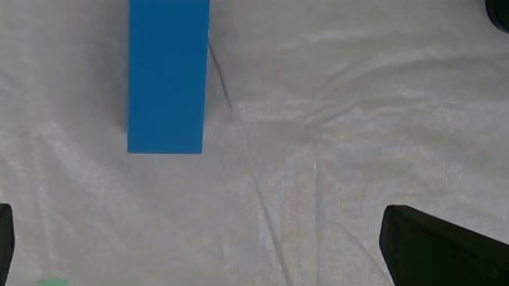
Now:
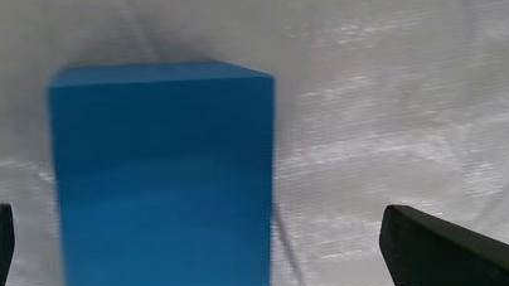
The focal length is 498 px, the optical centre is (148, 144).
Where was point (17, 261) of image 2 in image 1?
[101, 85]
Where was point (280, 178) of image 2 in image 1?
[223, 57]
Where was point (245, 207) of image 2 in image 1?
[196, 46]
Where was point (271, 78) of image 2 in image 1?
out of view
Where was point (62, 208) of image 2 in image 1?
[131, 40]
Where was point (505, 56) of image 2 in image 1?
[334, 8]
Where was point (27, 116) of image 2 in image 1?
[112, 17]
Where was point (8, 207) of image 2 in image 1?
on the gripper
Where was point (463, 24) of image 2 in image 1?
out of view
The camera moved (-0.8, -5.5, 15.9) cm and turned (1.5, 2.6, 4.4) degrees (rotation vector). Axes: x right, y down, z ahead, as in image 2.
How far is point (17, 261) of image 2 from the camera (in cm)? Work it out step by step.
Same point in image 1: (101, 85)
Lens distortion: small
Without the rotation = (101, 85) rotated by (-1.5, -2.6, -4.4) degrees = (74, 103)
Disparity in y = 103 - 261 = -158 px
Pixels from centre = 103 - 144 = -41 px
Depth = (focal length * move down - pixels from centre * move ahead) / disparity = (498 * (-5.5) - (-41) * 15.9) / (-158) = (-2739 - (-651.9)) / (-158) = -2087.1 / (-158) = 13.2 cm
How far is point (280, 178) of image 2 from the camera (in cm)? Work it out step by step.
Same point in image 1: (223, 57)
Lens distortion: small
Without the rotation = (223, 57) rotated by (-1.5, -2.6, -4.4) degrees = (193, 66)
Disparity in y = 66 - 178 = -112 px
Pixels from centre = 66 - 144 = -78 px
Depth = (focal length * move down - pixels from centre * move ahead) / disparity = (498 * (-5.5) - (-78) * 15.9) / (-112) = (-2739 - (-1240.2)) / (-112) = -1498.8 / (-112) = 13.4 cm
